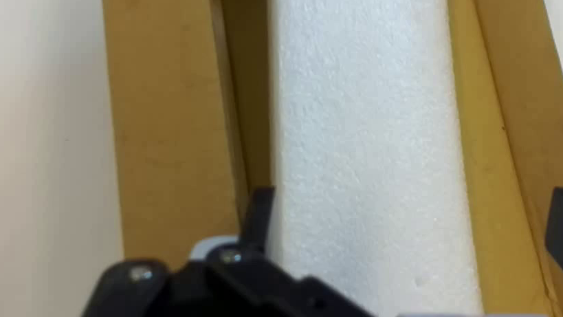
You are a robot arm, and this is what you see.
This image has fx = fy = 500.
How much farther from the viewer is the slab near (363, 106) than pixel (153, 227)? Measure in centimeters. Digits only.
6.8
Depth of pixel (392, 98) from the viewer? Measure in centimeters. Digits only.
24.0
distance camera pixel (156, 58)
Measure in centimeters. Digits only.
17.5
Tell me how far into the scene pixel (25, 36) sits, measured from the camera. Measure in centimeters. Digits only.
30.8
Is the gap between the camera and pixel (0, 88) smaller than 20 centimetres? Reply YES or NO.
NO
What's the depth to pixel (235, 221)? Measure in centimeters. Digits only.
16.1
Give the depth of pixel (503, 137) relative to the camera. Measure in centimeters. Digits only.
30.6
